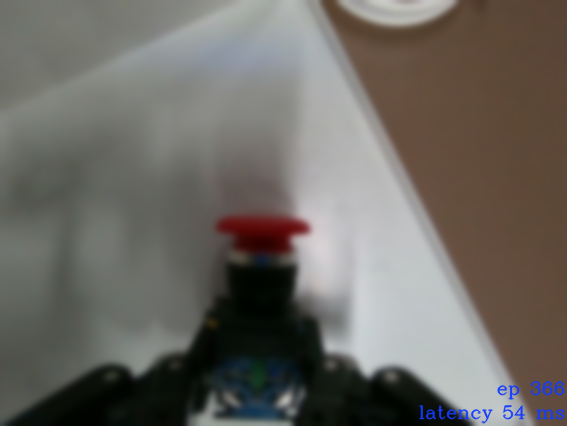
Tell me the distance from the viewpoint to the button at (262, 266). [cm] approximately 13.4 centimetres
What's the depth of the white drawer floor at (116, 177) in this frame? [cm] approximately 16.5 centimetres
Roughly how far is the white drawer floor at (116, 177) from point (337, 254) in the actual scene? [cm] approximately 11.3 centimetres
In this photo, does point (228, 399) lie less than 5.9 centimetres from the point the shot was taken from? nope
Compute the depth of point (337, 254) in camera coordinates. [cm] approximately 17.0 centimetres
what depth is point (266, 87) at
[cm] approximately 17.0 centimetres
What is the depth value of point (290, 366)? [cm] approximately 13.1 centimetres
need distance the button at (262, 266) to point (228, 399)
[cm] approximately 5.2 centimetres
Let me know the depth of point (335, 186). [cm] approximately 17.1 centimetres
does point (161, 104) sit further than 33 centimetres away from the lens nope
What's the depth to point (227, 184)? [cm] approximately 16.8 centimetres
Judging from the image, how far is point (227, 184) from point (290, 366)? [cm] approximately 8.7 centimetres
